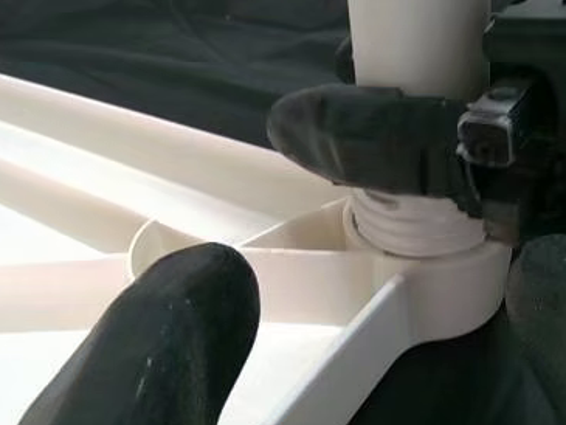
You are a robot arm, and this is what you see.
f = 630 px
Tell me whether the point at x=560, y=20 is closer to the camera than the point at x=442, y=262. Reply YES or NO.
YES.
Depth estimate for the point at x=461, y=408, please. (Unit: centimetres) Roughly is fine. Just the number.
17
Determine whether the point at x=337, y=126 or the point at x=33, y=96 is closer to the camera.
point at x=337, y=126
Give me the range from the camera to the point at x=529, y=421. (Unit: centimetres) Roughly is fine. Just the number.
16
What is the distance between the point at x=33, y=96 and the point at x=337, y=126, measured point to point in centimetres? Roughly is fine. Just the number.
19
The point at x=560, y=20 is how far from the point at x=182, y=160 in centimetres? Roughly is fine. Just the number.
16
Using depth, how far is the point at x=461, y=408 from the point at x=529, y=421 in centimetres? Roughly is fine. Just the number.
2
